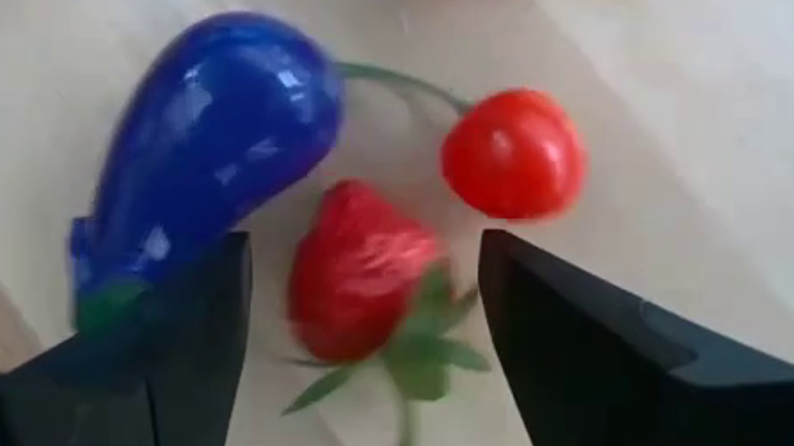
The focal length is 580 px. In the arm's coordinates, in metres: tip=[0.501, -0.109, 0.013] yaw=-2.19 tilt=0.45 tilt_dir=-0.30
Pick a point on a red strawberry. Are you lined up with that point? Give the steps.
Red strawberry: at (368, 251)
Going straight down, the gripper lands at: (372, 255)
Error right in the picture ≈ -0.001 m
Error up in the picture ≈ 0.001 m
Picture right, in the arm's axes = (cos(yaw), sin(yaw)) = (cos(-2.19), sin(-2.19)) = (-0.580, -0.814)
Picture up, in the arm's axes = (-sin(yaw), cos(yaw)) = (0.814, -0.580)
Move = error right × picture right + error up × picture up = -0.001 × (-0.580, -0.814) + 0.001 × (0.814, -0.580) = (0.001, 0.000) m
New position = tip + move = (0.501, -0.109) + (0.001, 0.000) = (0.502, -0.109) m
Distance to move = √(0.001² + 0.000²) = 0.001 m
Lined up (within 0.02 m)? 0.001 < 0.02, so yes
